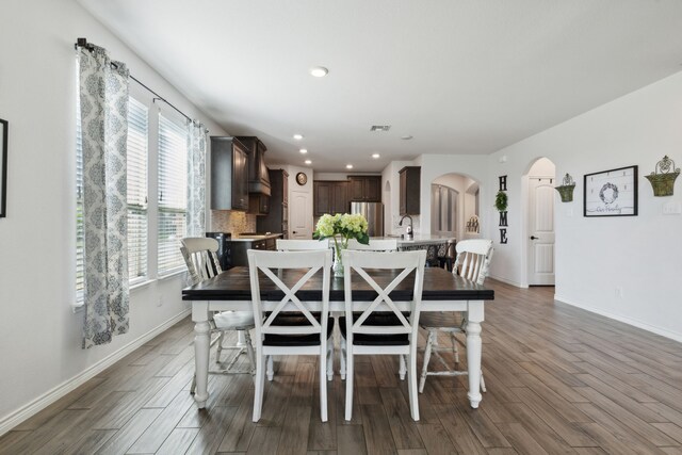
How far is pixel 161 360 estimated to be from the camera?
2729 millimetres

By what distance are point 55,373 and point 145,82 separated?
8.47 ft

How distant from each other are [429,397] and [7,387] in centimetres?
250

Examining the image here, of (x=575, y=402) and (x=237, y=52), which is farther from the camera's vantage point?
(x=237, y=52)

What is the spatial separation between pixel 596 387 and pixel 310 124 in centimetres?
438

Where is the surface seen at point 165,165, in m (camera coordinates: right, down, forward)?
(-1.96, -0.69, 3.63)

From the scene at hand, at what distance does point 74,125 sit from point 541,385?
150 inches

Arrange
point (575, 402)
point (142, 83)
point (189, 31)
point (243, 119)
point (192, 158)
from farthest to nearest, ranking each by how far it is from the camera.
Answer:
point (243, 119)
point (192, 158)
point (142, 83)
point (189, 31)
point (575, 402)

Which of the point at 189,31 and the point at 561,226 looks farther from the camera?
the point at 561,226

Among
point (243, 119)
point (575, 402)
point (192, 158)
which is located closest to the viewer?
point (575, 402)

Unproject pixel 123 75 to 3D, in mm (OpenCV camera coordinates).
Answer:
(-1713, -1198, 2551)

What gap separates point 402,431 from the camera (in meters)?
1.82

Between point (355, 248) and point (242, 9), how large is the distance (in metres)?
2.14

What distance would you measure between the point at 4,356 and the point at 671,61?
18.1ft

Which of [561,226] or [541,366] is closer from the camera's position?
[541,366]

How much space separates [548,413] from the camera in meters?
1.99

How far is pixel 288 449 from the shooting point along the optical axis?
5.49ft

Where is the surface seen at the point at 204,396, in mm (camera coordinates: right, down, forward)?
(-848, 1049, 2010)

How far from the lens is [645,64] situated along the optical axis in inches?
119

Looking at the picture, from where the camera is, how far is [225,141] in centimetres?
478

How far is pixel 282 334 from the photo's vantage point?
1900mm

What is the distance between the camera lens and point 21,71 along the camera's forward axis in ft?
6.21

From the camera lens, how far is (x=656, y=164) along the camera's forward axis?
137 inches
